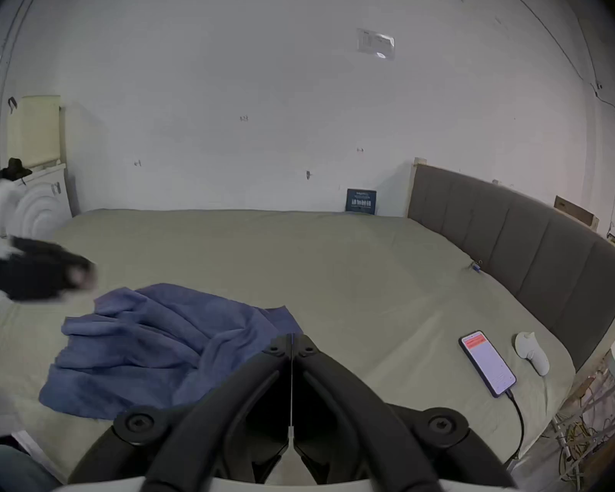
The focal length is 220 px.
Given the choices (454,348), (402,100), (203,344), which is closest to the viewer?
(203,344)

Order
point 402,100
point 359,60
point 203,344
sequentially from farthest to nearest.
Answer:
1. point 402,100
2. point 359,60
3. point 203,344

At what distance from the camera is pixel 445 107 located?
0.972m

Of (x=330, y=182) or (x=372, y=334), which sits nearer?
(x=372, y=334)

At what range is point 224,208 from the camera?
110.2 cm

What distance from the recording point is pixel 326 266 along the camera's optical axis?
610mm

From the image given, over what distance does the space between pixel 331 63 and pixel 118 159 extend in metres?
1.299

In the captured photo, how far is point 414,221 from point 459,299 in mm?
625

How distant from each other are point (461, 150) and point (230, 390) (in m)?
1.602

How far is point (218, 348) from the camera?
0.272 meters

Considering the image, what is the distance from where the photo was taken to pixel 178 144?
0.921 m

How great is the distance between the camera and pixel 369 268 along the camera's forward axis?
612 millimetres

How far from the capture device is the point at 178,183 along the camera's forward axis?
1.008 m

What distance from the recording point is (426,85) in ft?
2.992

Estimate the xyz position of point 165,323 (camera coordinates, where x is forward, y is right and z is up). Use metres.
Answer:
(0.312, -0.246, -0.138)

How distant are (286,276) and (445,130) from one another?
1283 mm

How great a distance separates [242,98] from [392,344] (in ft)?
3.742

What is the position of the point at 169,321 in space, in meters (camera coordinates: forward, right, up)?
(0.317, -0.239, -0.134)

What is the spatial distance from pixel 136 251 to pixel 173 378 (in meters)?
0.514

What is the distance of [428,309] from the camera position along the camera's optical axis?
45.4 cm

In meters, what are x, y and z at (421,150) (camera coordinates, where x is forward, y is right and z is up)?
(1.085, 0.674, 0.548)

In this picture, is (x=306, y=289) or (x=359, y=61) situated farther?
(x=359, y=61)

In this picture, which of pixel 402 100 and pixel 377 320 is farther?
pixel 402 100
